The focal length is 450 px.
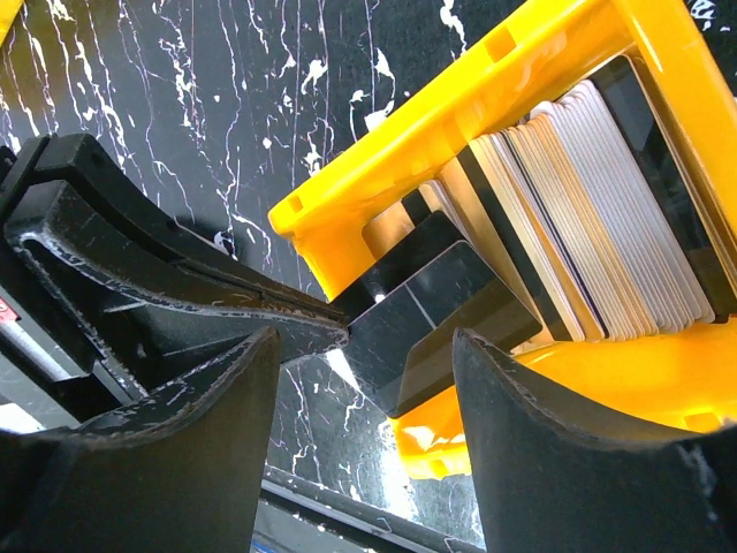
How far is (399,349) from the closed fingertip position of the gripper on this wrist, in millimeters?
47

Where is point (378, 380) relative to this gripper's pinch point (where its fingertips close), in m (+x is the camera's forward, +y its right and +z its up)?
(0.053, 0.004, -0.025)

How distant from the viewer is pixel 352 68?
0.741ft

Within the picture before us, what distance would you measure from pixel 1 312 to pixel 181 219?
23.9cm

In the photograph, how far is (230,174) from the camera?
298mm

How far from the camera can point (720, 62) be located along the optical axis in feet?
0.49

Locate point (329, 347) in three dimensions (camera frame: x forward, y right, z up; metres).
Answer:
(0.192, -0.018, -0.028)

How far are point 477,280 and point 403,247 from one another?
0.118ft

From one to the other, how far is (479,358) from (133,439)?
0.262ft

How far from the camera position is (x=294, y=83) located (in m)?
0.25

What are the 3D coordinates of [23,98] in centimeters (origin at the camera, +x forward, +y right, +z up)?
(42.3, -33.1, 17.3)

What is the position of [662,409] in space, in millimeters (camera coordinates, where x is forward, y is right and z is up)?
(121, 79, -35)

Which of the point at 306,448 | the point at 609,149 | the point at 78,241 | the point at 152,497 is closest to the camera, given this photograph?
the point at 152,497

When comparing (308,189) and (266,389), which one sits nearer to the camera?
(266,389)

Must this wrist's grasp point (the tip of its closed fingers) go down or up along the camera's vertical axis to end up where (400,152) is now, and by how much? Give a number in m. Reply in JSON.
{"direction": "up", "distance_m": 0.064}

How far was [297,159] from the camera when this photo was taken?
263 mm

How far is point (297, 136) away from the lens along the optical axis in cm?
25.8

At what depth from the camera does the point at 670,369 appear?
134mm

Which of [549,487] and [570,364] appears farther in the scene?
[570,364]

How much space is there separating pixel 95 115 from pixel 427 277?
1.110 feet

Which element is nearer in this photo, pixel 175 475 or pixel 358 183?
pixel 175 475

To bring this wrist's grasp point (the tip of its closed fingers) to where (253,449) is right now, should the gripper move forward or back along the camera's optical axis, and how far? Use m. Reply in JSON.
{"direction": "back", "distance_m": 0.034}

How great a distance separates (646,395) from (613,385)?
1.3cm

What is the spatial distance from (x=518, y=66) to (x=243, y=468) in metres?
0.13

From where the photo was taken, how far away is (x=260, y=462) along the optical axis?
0.12m

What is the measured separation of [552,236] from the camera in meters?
0.16

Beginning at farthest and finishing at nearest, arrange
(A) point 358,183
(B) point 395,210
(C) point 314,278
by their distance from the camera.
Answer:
(C) point 314,278 > (B) point 395,210 > (A) point 358,183
